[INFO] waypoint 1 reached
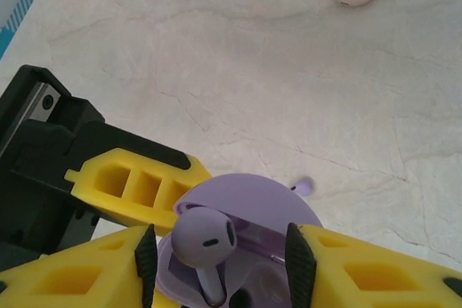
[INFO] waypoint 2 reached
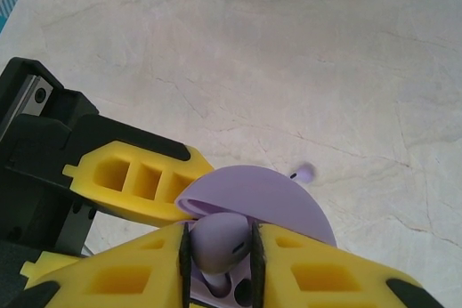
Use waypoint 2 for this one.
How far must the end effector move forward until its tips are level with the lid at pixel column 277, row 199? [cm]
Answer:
1.1 cm
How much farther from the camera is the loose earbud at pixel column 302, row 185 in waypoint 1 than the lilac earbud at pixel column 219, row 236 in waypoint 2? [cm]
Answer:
25.9 cm
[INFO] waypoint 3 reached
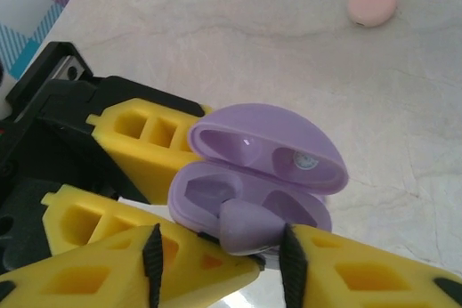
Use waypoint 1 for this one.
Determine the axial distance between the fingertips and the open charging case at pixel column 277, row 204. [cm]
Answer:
0.9 cm
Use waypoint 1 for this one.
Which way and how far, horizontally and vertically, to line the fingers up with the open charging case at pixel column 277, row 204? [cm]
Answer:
right: 1.6 cm, up: 0.6 cm
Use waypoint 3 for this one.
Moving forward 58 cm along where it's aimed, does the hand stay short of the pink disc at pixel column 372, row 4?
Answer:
no
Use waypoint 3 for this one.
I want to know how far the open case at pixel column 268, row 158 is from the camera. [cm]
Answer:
10.3 cm
